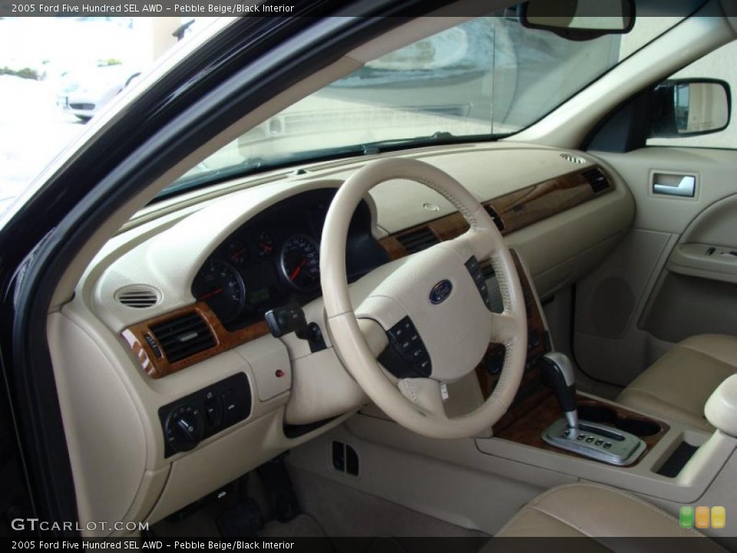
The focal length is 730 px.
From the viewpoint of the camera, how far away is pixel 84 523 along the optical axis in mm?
1526

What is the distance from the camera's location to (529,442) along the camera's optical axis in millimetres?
1908

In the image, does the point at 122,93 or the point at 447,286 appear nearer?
the point at 122,93

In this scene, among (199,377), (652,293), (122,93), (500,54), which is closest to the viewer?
(122,93)

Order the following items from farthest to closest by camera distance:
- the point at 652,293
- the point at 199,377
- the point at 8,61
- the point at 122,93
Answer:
the point at 652,293
the point at 8,61
the point at 199,377
the point at 122,93

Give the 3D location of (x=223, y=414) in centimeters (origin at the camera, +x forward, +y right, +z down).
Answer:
(155, -31, 29)

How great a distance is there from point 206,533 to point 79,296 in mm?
1048

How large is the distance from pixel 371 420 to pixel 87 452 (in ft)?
2.76

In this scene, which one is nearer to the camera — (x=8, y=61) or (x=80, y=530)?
(x=80, y=530)

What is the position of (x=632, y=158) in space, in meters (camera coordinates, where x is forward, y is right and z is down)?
(3.20, 1.16, -0.52)

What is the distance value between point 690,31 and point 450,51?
3.95 ft

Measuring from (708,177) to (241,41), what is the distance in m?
2.52

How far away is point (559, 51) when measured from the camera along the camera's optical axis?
12.9 ft

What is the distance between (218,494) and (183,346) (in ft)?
2.36

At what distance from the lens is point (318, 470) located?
2.31 meters

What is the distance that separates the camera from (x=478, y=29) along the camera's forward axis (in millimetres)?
3668

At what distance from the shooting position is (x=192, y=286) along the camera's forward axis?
1.59 meters

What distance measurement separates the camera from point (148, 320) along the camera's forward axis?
1475 mm

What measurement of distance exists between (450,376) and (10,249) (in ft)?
2.87

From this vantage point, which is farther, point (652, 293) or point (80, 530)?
point (652, 293)

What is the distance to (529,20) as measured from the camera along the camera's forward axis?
2.23 m

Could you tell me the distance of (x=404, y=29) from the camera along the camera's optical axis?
931mm

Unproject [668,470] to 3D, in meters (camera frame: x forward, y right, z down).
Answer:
(1.78, 0.74, 0.48)
